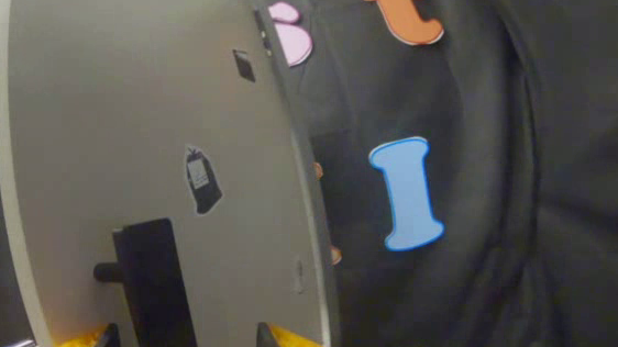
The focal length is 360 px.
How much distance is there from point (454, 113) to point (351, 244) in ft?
1.623

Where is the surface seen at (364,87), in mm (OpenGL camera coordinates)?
(162, 264, -955)

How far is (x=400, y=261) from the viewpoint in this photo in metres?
0.952

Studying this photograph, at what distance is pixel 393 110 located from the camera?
94.8 cm

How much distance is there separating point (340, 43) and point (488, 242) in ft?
2.456

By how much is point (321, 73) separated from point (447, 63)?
1.203 ft

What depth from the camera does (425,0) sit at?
929 millimetres

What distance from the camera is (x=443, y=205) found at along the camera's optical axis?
0.936 metres

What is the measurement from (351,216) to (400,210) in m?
0.137

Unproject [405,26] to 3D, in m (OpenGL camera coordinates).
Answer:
(0.307, 0.469, -0.938)

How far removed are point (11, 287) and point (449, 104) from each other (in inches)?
56.52

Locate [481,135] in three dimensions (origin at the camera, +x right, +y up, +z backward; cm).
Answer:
(48.8, 11.9, -91.7)

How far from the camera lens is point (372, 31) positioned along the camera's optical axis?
3.118ft

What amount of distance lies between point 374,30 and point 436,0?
9.77 inches

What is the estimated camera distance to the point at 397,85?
94.4 cm

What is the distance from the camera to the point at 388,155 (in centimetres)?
95.2

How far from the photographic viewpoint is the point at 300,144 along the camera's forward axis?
462 mm

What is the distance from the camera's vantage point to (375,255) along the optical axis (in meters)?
0.959
